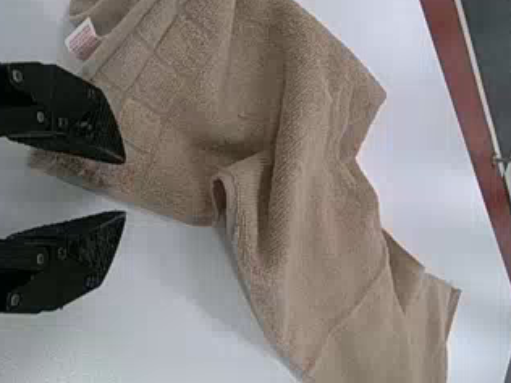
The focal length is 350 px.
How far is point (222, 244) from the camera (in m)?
0.27
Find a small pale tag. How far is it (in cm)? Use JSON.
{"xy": [83, 39], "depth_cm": 20.1}
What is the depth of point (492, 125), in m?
3.06
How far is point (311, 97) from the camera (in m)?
0.26
